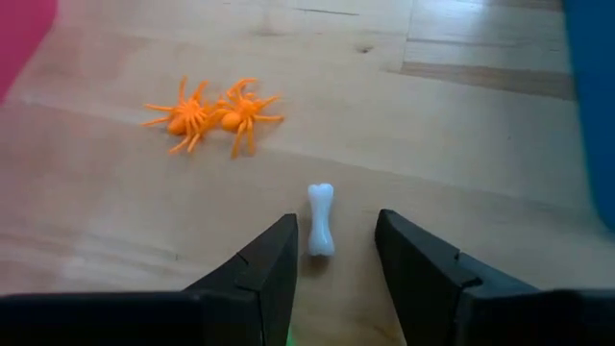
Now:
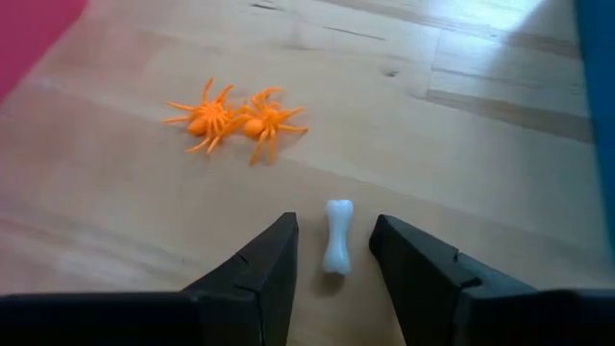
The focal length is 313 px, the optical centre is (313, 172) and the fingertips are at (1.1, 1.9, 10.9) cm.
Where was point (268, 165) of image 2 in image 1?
[249, 157]
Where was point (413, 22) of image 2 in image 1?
out of view
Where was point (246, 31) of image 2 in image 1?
[216, 19]
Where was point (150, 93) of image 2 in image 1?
[127, 96]
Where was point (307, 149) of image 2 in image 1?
[288, 137]
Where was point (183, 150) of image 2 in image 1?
[165, 151]
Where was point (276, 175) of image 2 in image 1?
[259, 166]
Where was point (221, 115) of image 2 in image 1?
[198, 112]
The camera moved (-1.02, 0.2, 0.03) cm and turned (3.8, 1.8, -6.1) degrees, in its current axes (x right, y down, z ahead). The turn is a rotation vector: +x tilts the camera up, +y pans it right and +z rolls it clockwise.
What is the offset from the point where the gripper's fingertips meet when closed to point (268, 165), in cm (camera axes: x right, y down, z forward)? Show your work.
Same point in image 1: (249, 157)
Lens distortion: small
Without the rotation = (249, 157) rotated by (-3.8, -1.8, 6.1) degrees = (240, 170)
Shift in x = 240 - 268 = -28 px
Pixels from centre = 240 - 313 = -73 px
Depth = (focal length × move right - pixels from centre × move ahead) / shift = (313 × (-1.02) - (-73) × 0.03) / (-28) = (-319.26 - (-2.19)) / (-28) = -317.07 / (-28) = 11.3 cm
Right of the camera = (x - centre x) × depth / focal length = (268 - 313) × 11.3 / 313 = -1.6 cm
Down from the camera = (y - centre y) × depth / focal length = (165 - 172) × 11.3 / 313 = -0.3 cm
Offset = (right, down, depth) - fingertips = (-1.6, -0.3, 11.3) - (1.1, 1.9, 10.9) = (-2.7, -2.2, 0.4) cm
If I closed now, would that point be between the fingertips? no
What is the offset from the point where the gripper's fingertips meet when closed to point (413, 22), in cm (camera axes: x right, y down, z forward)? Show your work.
Same point in image 1: out of view, so can't triangulate
Depth by eye ≈ 13.9 cm
Right of the camera = (x - centre x) × depth / focal length = (413 - 313) × 13.9 / 313 = 4.4 cm
Down from the camera = (y - centre y) × depth / focal length = (22 - 172) × 13.9 / 313 = -6.7 cm
Offset = (right, down, depth) - fingertips = (4.4, -6.7, 13.9) - (1.1, 1.9, 10.9) = (3.3, -8.6, 3.0) cm
If I closed now, would that point be between the fingertips? no
